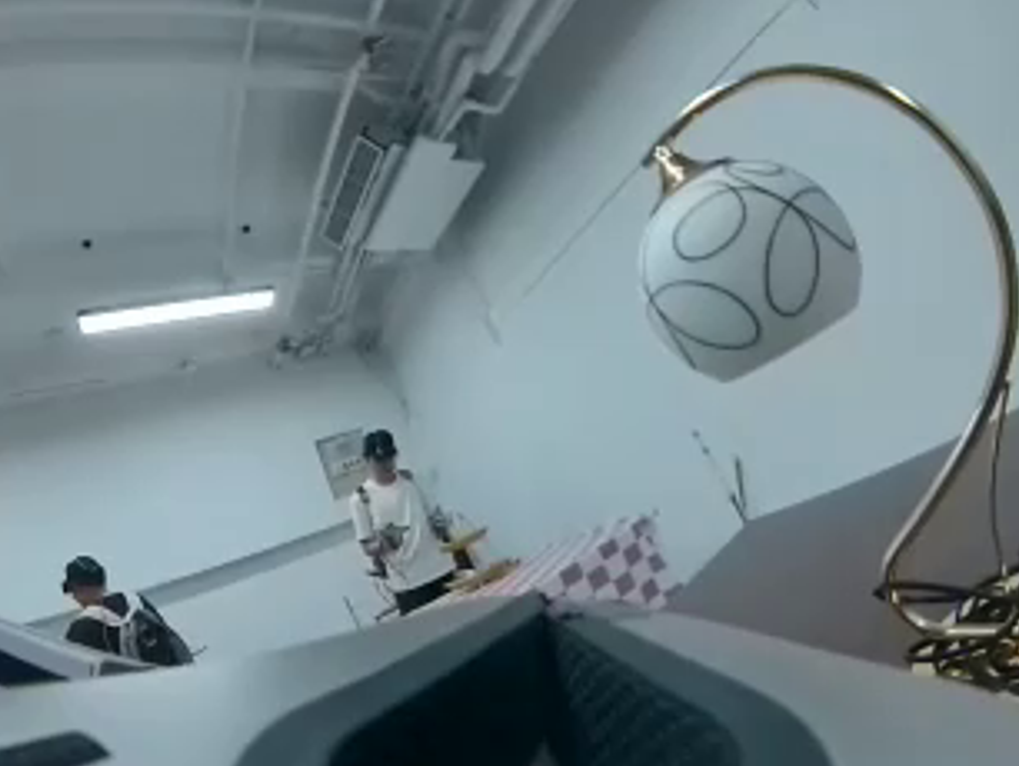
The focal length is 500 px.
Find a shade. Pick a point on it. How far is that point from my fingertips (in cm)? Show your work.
Where the fingertips would meet: pixel (514, 581), depth ≈ 10.7 cm
Shade: pixel (744, 268), depth ≈ 21.8 cm
Forward = object depth − fingertip depth = 21.8 − 10.7 = 11.1 cm
Right of the fingertips ≈ 9.8 cm
Down from the fingertips ≈ -8.9 cm
Distance = √(forward² + right² + down²) = √(11.1² + 9.8² + (-8.9)²) = 17.3 cm
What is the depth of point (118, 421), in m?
3.047
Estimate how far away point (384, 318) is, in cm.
463.9
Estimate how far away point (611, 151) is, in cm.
233.5
